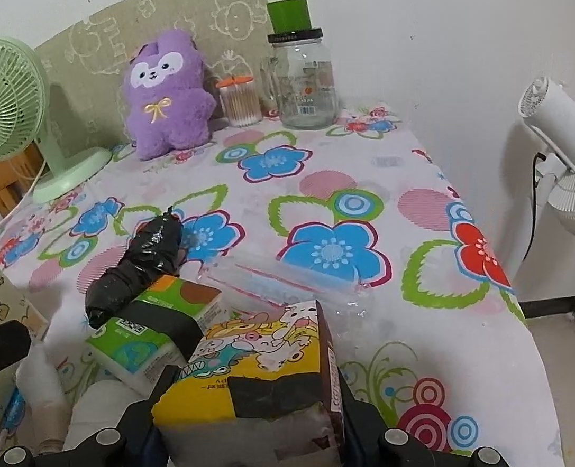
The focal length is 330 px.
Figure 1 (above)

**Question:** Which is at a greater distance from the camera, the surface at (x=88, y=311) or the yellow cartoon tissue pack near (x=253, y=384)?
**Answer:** the surface at (x=88, y=311)

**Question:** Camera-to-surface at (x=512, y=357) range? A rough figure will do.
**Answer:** approx. 15 centimetres

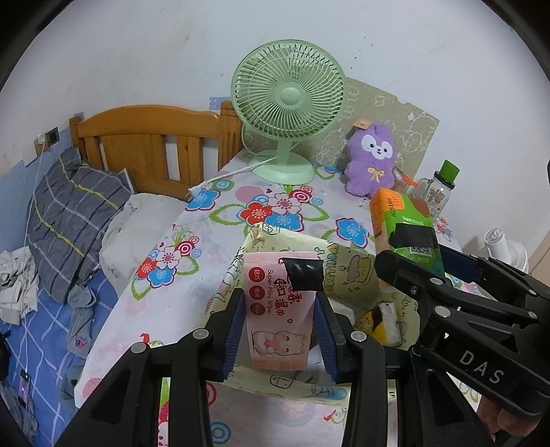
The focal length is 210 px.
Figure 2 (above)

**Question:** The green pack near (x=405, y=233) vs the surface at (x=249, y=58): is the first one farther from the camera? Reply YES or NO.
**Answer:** NO

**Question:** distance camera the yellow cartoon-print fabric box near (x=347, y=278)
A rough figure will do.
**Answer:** approx. 24 centimetres

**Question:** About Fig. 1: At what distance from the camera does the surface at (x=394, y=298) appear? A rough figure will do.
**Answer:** approx. 19 centimetres

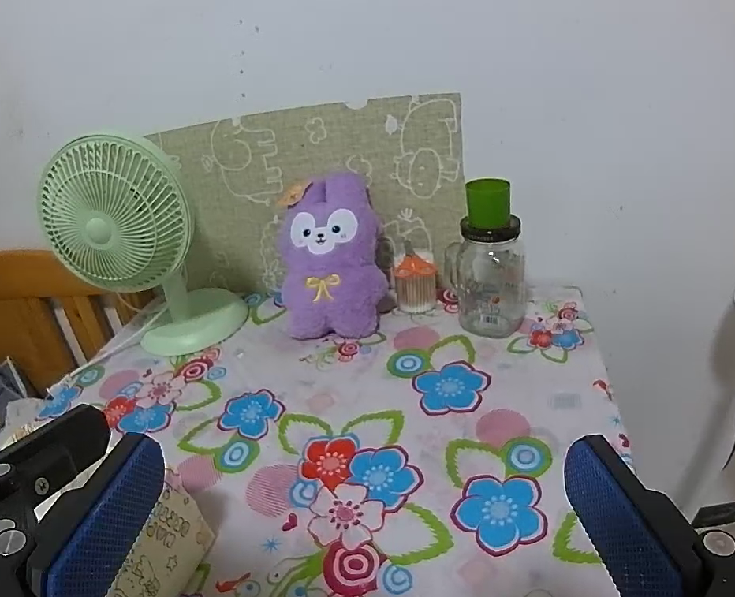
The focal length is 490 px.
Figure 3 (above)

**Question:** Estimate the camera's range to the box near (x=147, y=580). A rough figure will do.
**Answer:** approx. 28 centimetres

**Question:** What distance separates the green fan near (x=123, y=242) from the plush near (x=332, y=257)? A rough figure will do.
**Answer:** approx. 26 centimetres

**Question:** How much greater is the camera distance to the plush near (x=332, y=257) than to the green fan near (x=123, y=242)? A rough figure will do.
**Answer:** approx. 9 centimetres

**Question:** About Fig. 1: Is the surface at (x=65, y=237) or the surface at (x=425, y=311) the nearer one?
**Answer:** the surface at (x=425, y=311)

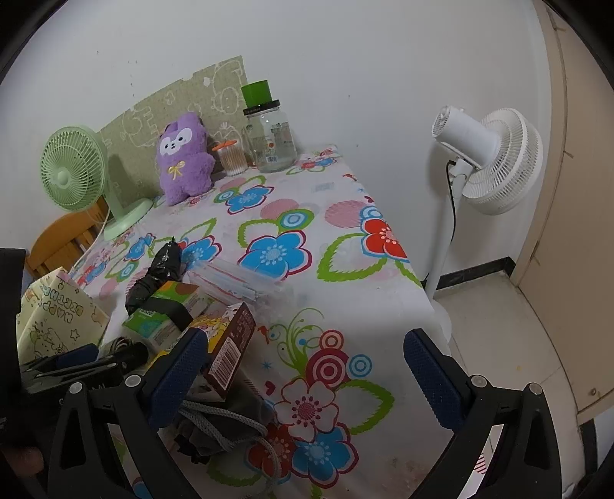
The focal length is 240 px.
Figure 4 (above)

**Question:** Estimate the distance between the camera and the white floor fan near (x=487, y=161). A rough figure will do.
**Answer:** approx. 38 centimetres

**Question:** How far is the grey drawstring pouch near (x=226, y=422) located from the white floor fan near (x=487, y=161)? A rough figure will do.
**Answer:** approx. 62 centimetres

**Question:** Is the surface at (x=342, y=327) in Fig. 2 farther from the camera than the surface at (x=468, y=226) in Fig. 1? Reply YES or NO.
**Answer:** NO

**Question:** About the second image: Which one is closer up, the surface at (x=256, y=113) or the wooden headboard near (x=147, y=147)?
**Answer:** the surface at (x=256, y=113)

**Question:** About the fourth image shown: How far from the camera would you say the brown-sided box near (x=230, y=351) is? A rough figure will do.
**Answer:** approx. 13 centimetres

